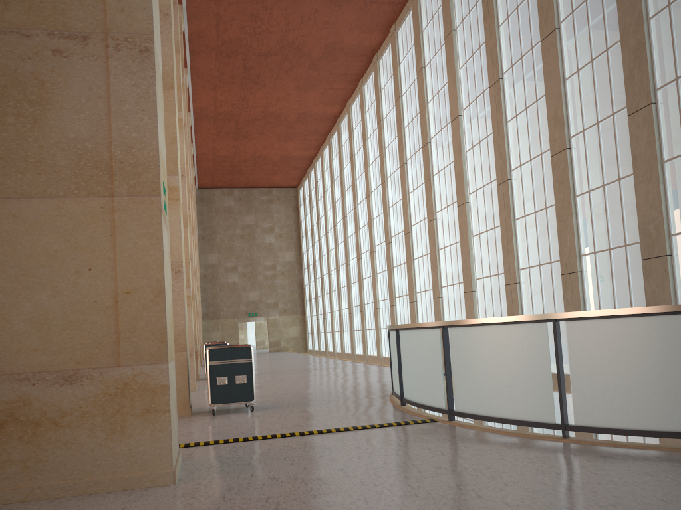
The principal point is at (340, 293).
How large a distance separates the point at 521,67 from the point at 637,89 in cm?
579

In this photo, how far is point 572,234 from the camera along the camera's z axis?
16.5 m

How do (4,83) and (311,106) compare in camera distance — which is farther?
(311,106)

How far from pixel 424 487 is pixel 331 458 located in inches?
78.3

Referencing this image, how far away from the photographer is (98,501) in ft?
21.3

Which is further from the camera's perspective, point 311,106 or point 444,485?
point 311,106

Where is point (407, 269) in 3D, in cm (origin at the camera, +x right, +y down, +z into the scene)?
(341, -124, 3006)

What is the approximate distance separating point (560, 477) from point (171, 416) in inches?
178

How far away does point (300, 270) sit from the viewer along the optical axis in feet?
205

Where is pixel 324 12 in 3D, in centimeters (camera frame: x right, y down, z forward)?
(-80, -1378, 2885)

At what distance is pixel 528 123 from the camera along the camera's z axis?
18681 millimetres

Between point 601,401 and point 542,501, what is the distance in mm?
2854

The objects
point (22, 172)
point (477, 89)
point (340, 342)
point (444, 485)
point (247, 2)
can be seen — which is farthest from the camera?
point (340, 342)

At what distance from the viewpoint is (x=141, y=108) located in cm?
732

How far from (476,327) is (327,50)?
2724 cm

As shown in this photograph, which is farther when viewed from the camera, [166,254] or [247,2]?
[247,2]

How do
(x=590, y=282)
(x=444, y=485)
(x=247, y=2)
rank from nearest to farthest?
(x=444, y=485) < (x=590, y=282) < (x=247, y=2)

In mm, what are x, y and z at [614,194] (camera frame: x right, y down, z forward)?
(6969, -2526, 14951)

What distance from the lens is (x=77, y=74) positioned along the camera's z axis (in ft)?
23.7

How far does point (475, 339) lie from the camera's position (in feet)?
31.4

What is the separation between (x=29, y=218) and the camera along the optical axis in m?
6.97

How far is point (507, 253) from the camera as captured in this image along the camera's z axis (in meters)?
20.1

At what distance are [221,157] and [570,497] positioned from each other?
48.8 meters
